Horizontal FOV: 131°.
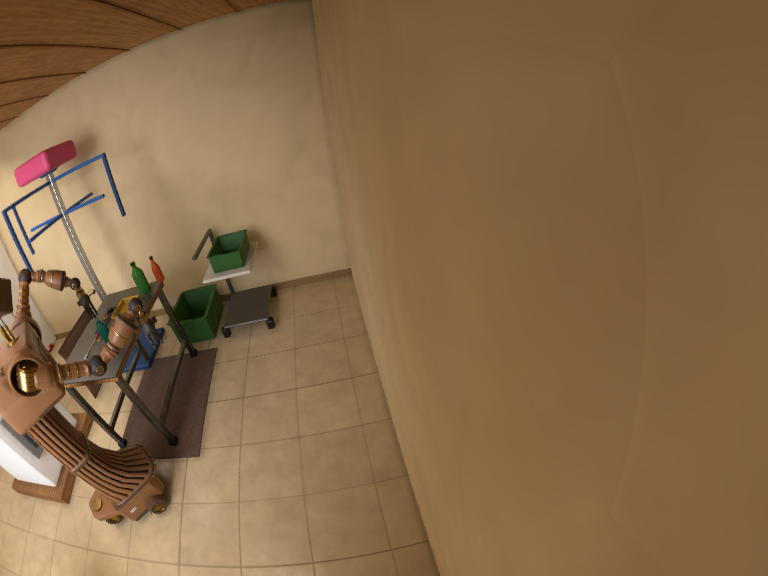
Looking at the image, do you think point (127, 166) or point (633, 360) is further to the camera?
point (127, 166)

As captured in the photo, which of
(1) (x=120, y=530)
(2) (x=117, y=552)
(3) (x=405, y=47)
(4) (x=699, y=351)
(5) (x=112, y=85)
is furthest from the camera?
(5) (x=112, y=85)

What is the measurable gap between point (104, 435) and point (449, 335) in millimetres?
3031

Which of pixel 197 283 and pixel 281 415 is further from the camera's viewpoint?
pixel 197 283

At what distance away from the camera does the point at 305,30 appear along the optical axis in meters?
2.080

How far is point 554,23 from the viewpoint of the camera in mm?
129

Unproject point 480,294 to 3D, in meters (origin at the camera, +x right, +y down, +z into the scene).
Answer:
(0.100, 0.007, 0.338)

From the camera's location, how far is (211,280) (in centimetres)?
247.4

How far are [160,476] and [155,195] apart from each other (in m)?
2.378

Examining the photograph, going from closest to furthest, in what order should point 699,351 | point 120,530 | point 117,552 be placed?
point 699,351, point 117,552, point 120,530

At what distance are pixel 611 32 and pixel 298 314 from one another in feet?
10.098

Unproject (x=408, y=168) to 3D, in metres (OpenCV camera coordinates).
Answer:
(0.039, -0.189, 0.506)

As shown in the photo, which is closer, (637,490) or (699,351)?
(699,351)

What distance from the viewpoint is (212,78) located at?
2114mm

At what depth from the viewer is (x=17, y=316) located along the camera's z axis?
968mm

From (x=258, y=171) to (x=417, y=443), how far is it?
8.359ft

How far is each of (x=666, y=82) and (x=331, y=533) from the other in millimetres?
1999

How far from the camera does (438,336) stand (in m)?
0.540

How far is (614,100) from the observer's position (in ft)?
0.376

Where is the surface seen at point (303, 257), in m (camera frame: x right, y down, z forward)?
(-0.800, -0.303, 3.252)

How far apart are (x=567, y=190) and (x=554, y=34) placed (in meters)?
0.094

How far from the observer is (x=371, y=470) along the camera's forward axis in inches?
69.42

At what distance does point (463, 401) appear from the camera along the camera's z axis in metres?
0.464
